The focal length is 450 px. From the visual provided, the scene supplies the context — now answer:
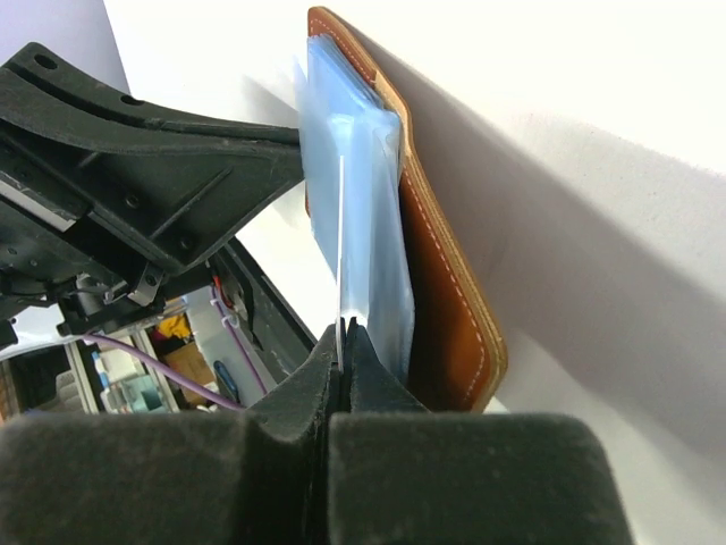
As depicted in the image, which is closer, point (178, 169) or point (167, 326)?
point (178, 169)

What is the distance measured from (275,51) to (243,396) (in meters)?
0.623

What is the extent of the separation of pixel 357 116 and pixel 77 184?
122mm

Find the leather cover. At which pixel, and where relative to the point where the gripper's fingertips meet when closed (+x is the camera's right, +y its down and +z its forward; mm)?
(448, 295), offset (27, -14, -37)

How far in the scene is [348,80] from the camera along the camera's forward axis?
0.140 metres

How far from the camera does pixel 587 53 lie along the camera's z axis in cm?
9.7

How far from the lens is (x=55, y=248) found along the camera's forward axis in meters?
0.184

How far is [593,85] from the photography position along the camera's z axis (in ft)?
0.321

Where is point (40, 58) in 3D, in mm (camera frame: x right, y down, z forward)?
(-134, -89, 180)

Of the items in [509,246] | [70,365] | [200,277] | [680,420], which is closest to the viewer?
[680,420]

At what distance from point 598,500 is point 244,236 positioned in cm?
37.0

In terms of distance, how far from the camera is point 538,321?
0.137 meters

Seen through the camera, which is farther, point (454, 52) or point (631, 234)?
point (454, 52)

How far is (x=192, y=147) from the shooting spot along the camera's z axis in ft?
0.598

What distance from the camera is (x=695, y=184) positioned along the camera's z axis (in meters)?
0.089

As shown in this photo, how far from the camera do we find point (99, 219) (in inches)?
7.38

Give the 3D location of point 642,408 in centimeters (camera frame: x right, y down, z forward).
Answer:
(7.4, 3.6, 11.8)
